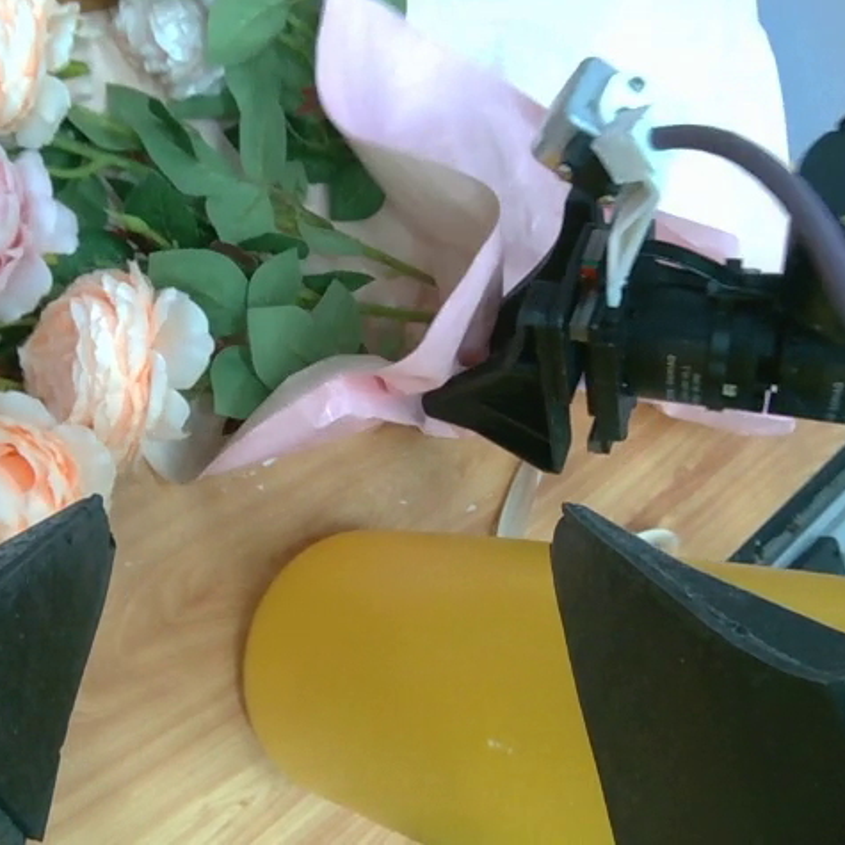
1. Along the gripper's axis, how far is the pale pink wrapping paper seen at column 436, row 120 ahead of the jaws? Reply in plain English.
In the pointing direction, the distance still to close between the jaws and the pale pink wrapping paper seen at column 436, row 120 is 22.6 centimetres.
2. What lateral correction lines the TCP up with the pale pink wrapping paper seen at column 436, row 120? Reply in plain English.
The off-center distance of the pale pink wrapping paper seen at column 436, row 120 from the gripper centerline is 4.3 centimetres to the right.
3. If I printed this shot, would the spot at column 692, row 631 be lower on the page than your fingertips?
Yes.
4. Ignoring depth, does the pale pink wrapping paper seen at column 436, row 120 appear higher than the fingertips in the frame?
Yes.
